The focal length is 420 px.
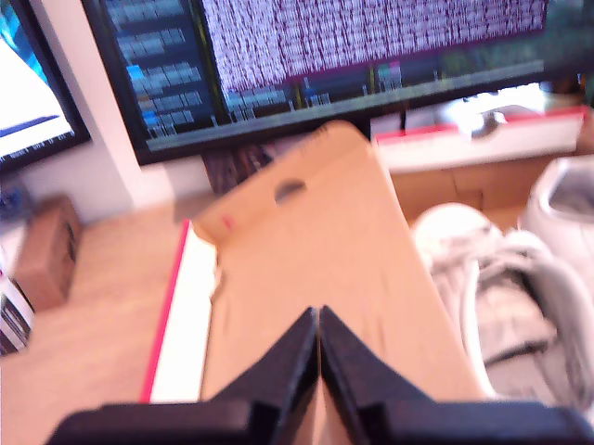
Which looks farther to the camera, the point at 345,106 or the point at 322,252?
the point at 345,106

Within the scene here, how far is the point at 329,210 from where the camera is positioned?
0.386 metres

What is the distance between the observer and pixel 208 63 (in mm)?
426

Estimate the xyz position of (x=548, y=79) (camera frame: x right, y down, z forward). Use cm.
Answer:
(28.1, -17.7, 49.1)

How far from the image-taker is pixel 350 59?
17.95 inches

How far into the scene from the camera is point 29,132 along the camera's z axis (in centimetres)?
44.3

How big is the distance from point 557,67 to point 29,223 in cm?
64.6

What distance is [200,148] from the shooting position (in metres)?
0.474

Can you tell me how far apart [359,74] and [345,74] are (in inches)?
0.63

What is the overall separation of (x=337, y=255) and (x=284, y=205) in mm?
130

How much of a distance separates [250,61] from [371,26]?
0.431 feet

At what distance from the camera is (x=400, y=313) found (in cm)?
25.8

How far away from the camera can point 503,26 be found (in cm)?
44.8

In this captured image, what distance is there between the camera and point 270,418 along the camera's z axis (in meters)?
0.067

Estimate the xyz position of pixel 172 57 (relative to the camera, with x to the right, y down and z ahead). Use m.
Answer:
(-0.133, -0.171, 0.414)

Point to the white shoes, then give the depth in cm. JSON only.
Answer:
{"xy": [507, 277], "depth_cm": 32.6}
